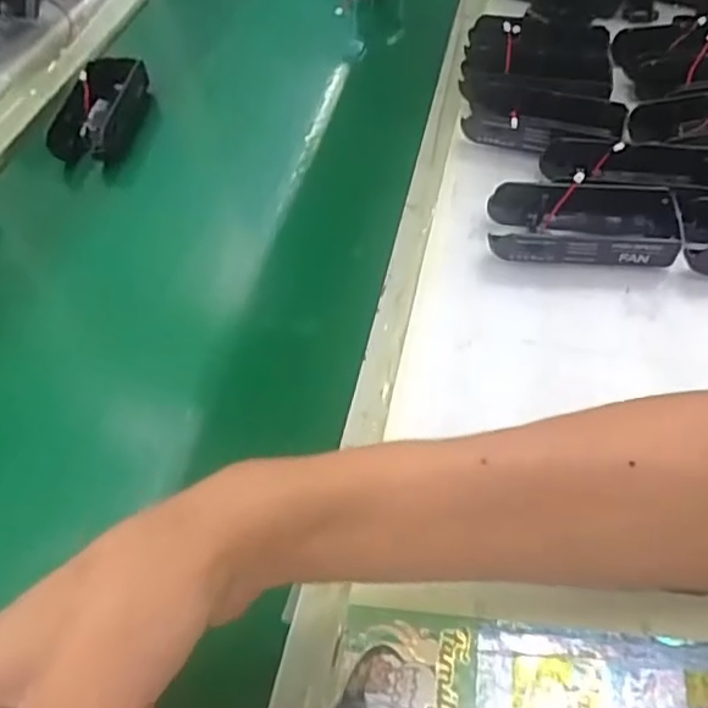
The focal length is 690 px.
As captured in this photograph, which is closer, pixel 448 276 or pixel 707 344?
pixel 707 344

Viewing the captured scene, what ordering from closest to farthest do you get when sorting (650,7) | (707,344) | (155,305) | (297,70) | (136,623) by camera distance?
(136,623), (707,344), (650,7), (297,70), (155,305)

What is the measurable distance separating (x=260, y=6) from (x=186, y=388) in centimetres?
72.4

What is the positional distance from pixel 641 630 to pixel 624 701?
28 mm

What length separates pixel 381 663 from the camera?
0.277 metres

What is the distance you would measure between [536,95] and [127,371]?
3.588 feet

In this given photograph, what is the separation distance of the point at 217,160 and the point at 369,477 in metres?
1.216

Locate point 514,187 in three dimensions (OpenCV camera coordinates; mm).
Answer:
(96, -100, 399)

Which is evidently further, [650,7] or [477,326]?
[650,7]

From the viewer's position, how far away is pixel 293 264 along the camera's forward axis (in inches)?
41.63

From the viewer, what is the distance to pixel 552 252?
15.14 inches

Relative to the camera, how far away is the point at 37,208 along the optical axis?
1198 millimetres

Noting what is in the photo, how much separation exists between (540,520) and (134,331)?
4.064 feet

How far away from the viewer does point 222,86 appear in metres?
1.227

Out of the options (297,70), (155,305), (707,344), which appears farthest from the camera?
(155,305)

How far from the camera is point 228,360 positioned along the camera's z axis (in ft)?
4.800

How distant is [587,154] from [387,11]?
33.8 cm

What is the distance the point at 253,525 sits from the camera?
0.223 m

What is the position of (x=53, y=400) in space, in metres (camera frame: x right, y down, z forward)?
(-0.556, 0.084, 1.341)

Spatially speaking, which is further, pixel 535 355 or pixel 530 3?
pixel 530 3

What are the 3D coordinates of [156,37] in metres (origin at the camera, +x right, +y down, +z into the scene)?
(-0.319, -0.516, 1.117)

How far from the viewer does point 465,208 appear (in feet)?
1.417

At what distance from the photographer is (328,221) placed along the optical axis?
98.2 centimetres
